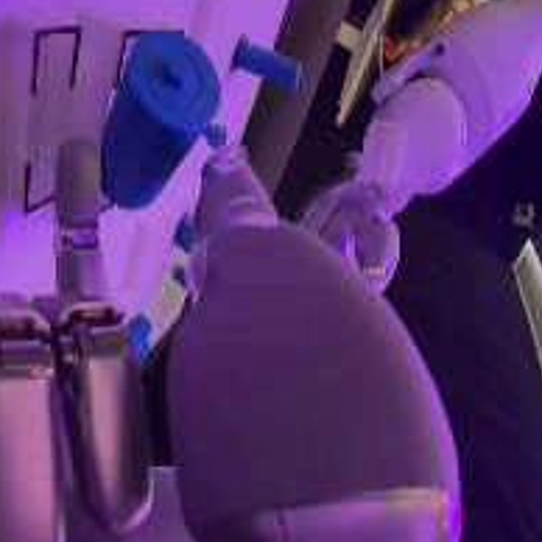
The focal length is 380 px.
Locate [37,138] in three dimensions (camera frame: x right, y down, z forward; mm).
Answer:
(-81, -39, 112)

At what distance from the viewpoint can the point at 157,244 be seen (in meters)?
0.279

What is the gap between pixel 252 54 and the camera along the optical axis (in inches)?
9.19

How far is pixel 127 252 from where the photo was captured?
0.783ft

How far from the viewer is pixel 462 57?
1.250 ft

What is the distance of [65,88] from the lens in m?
0.112

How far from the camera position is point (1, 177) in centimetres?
10.7

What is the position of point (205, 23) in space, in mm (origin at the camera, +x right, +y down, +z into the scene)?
(-31, -111, 192)

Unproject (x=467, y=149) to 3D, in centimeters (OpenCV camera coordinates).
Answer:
(22.5, -10.3, 40.0)

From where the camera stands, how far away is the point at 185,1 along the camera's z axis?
16.5 cm

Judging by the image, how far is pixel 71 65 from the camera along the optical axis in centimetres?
11.0

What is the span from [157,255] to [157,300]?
68 mm

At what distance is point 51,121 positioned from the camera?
114 mm
